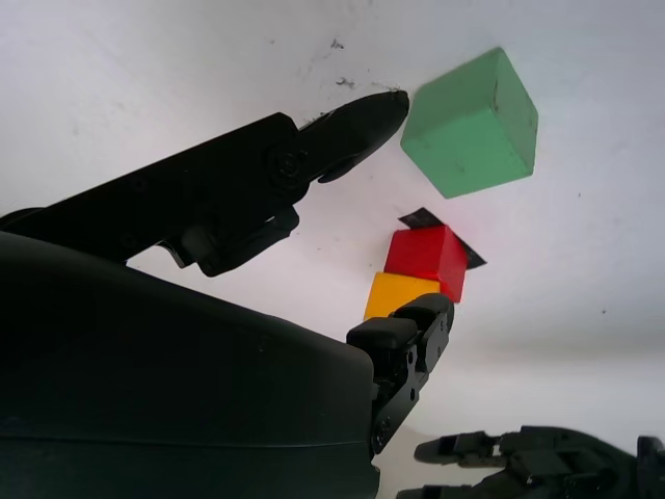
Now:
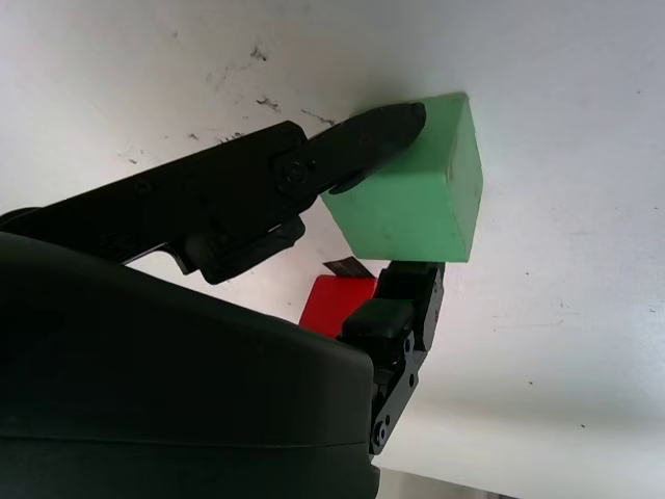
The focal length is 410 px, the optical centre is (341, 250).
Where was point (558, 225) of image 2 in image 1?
[598, 147]
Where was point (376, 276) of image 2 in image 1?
[446, 223]
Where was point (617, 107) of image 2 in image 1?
[631, 34]
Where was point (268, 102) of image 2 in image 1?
[346, 82]
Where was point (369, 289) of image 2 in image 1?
[440, 238]
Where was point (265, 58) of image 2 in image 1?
[342, 46]
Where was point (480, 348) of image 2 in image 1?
[547, 284]
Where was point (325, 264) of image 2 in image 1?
[400, 219]
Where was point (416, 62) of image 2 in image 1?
[459, 29]
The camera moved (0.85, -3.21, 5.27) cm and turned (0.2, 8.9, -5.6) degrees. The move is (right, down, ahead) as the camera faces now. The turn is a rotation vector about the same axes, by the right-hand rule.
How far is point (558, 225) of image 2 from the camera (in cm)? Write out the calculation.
Same point in image 1: (598, 147)
Lens distortion: small
Without the rotation = (598, 147) rotated by (-0.2, -8.9, 5.6) degrees = (524, 177)
Disparity in y = 177 - 225 = -48 px
Pixels from centre = 177 - 250 = -73 px
Depth = (focal length * move down - pixels from centre * move ahead) / disparity = (410 * (-3.21) - (-73) * 5.27) / (-48) = (-1316.1 - (-384.71)) / (-48) = -931.39 / (-48) = 19.4 cm
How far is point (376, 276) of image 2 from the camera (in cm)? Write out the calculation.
Same point in image 1: (446, 223)
Lens distortion: small
Without the rotation = (446, 223) rotated by (-0.2, -8.9, 5.6) degrees = (382, 232)
Disparity in y = 232 - 276 = -44 px
Pixels from centre = 232 - 250 = -18 px
Depth = (focal length * move down - pixels from centre * move ahead) / disparity = (410 * (-3.21) - (-18) * 5.27) / (-44) = (-1316.1 - (-94.86)) / (-44) = -1221.24 / (-44) = 27.8 cm
